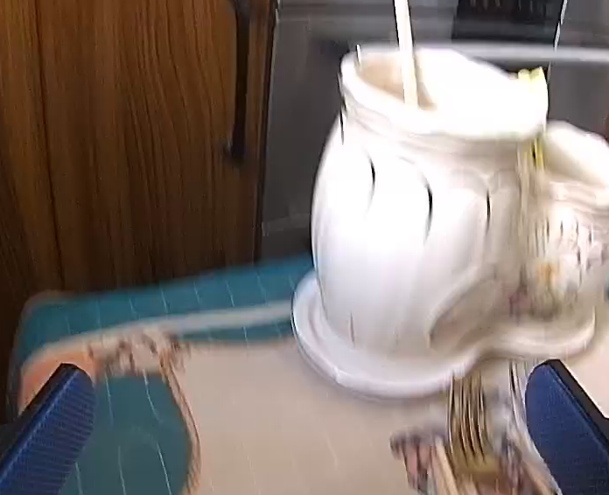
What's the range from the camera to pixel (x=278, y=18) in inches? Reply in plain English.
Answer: It's about 16.0 in away.
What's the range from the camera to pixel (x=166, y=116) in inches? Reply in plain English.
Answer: It's about 16.1 in away.
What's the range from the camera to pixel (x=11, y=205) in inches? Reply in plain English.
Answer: It's about 15.0 in away.
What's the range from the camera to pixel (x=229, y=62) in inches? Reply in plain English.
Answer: It's about 16.1 in away.
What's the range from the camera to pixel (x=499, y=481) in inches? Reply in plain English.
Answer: It's about 8.9 in away.
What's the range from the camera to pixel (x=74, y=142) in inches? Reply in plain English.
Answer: It's about 15.0 in away.
